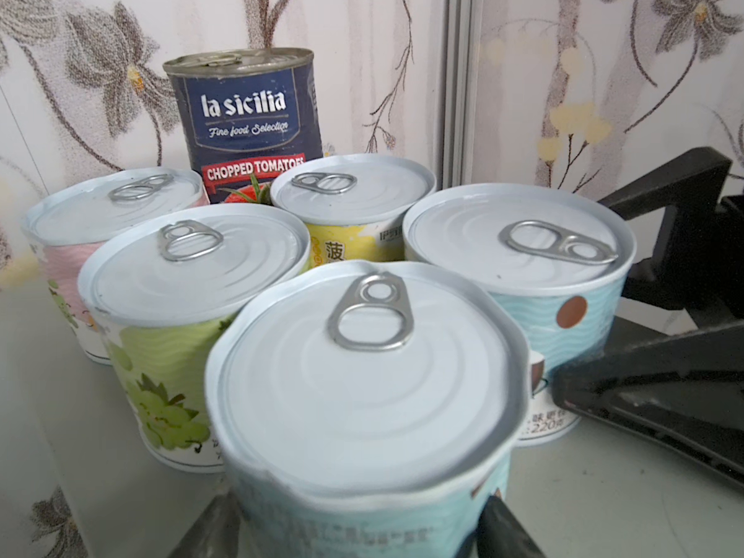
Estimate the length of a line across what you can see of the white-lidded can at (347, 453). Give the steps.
Actual span ≈ 5.3 cm
Edge pixels: (223, 453), (510, 453)
Span in the image = 510 − 223 = 287 px
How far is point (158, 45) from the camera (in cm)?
37.2
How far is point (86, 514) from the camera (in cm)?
13.4
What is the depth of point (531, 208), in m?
0.156
